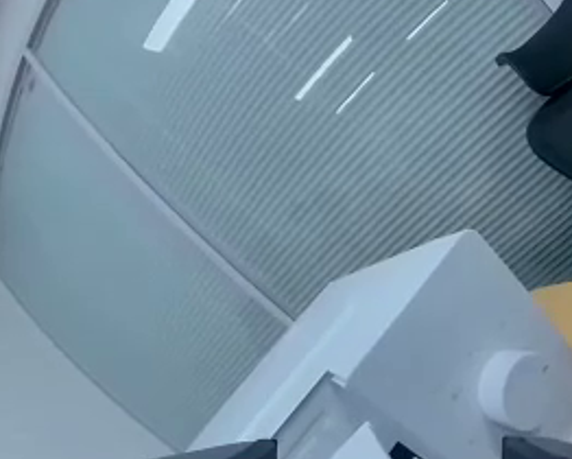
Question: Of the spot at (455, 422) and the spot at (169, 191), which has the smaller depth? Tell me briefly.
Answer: Pretty sure it's the spot at (455, 422).

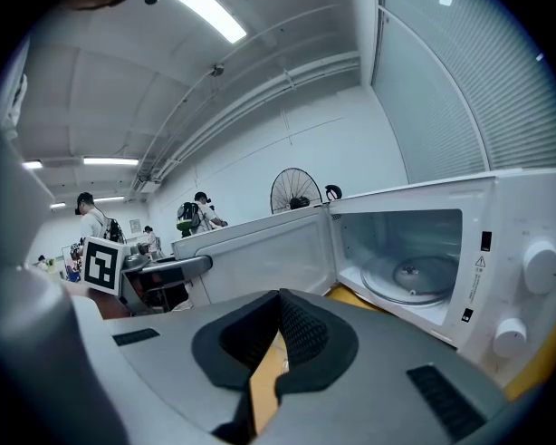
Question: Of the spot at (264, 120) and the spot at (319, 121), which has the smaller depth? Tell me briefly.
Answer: Pretty sure it's the spot at (319, 121).

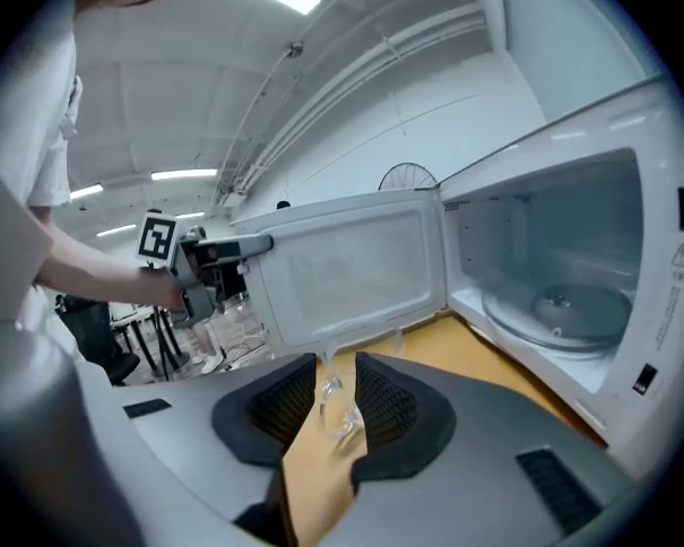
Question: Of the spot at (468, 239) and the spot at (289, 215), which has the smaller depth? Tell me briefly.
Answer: Pretty sure it's the spot at (289, 215).

